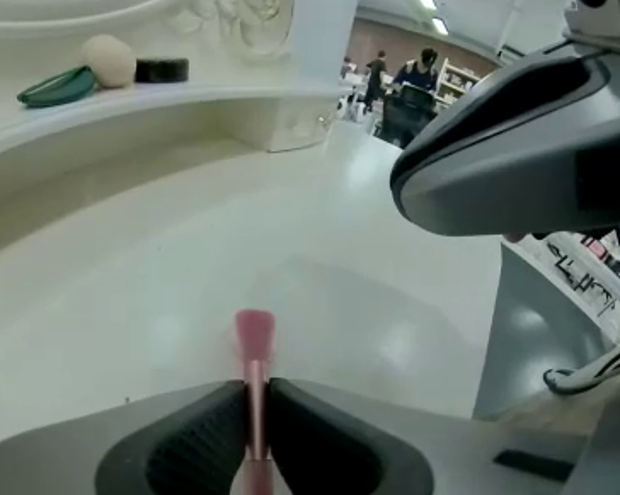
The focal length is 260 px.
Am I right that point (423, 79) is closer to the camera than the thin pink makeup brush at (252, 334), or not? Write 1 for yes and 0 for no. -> 0
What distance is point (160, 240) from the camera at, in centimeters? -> about 16.9 cm
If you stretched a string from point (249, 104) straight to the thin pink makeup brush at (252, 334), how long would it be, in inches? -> about 11.6 in
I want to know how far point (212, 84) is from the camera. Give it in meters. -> about 0.192 m
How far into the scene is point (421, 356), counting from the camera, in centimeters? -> about 16.3 cm
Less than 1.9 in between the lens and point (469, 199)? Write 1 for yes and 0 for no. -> 0
